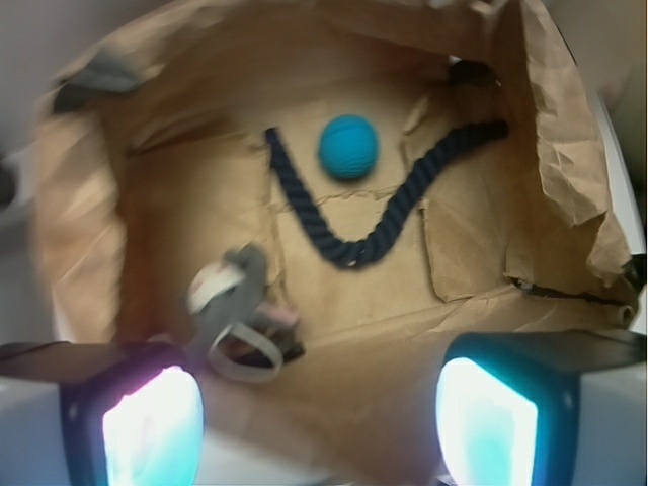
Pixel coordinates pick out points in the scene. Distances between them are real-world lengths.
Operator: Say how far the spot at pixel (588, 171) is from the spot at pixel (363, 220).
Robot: approx 0.134 meters
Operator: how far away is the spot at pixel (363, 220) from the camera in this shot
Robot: The spot at pixel (363, 220) sits about 0.240 meters away.
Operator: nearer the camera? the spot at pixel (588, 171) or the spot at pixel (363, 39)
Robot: The spot at pixel (588, 171) is closer to the camera.
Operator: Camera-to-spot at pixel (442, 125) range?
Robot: Approximately 0.232 meters.
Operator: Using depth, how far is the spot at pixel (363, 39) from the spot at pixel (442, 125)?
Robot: Approximately 0.079 meters.
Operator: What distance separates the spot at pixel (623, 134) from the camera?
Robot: Roughly 0.364 meters.
